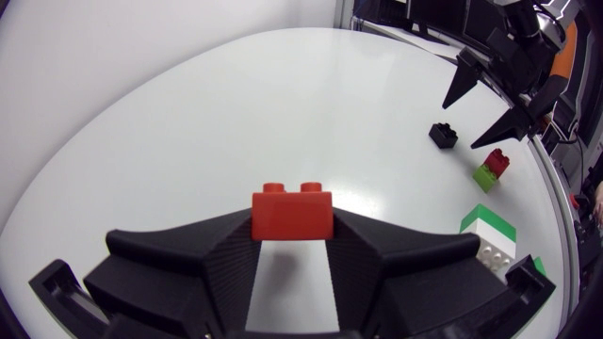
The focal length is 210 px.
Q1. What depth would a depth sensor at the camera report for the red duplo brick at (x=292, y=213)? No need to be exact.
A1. Around 0.09 m.

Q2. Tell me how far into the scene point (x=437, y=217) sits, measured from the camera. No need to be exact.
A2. Around 0.17 m.

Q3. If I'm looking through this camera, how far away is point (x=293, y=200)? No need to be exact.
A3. Around 0.09 m.

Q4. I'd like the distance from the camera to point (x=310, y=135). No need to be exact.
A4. Around 0.24 m.

